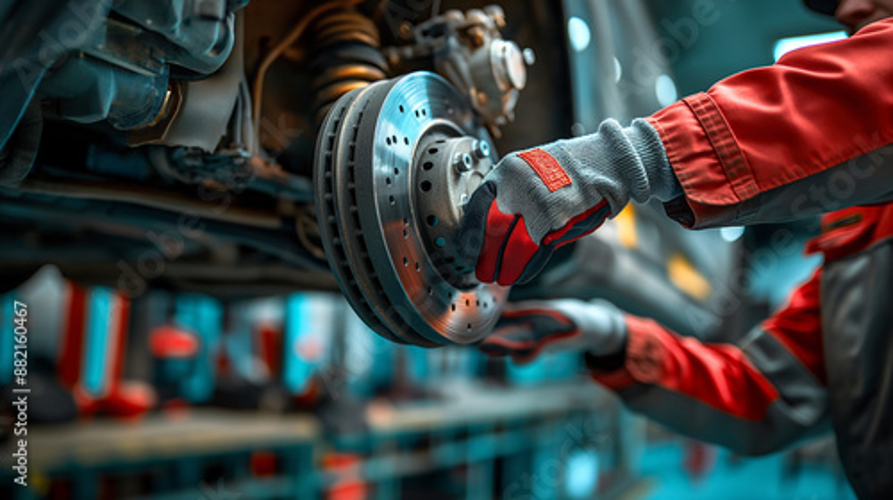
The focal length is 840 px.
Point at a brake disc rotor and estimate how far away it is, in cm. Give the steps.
Pixel: (404, 209)
Edges: (386, 81), (425, 345)
Size in the image = sqrt((425 - 386)^2 + (345 - 81)^2) = 267 px
True size: about 28.1 cm
Depth = focal length * true size / size in the image = 840 * 28.1 / 267 = 88.4 cm
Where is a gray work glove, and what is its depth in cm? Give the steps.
Pixel: (559, 197)
Edges: (459, 250), (661, 143)
Size in the image = sqrt((661 - 459)^2 + (250 - 143)^2) = 229 px
True size: about 21.2 cm
Depth = focal length * true size / size in the image = 840 * 21.2 / 229 = 77.8 cm
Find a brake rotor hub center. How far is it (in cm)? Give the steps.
Pixel: (449, 195)
Edges: (447, 279), (450, 127)
Size in the image = sqrt((450 - 447)^2 + (279 - 127)^2) = 152 px
True size: about 16.4 cm
Depth = focal length * true size / size in the image = 840 * 16.4 / 152 = 90.6 cm
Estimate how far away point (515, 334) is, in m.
1.21
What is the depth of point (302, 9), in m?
1.02
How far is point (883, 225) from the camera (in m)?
1.17
